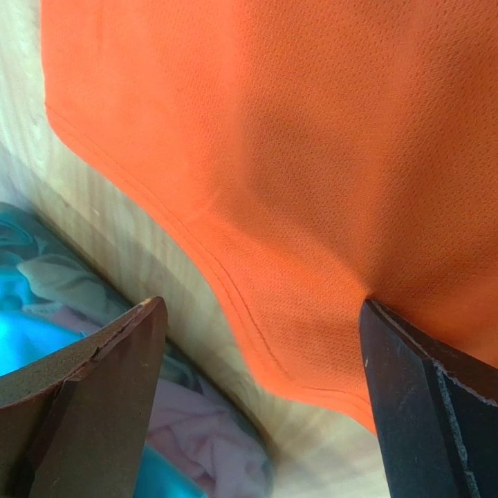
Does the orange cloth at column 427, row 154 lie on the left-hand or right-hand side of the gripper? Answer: right
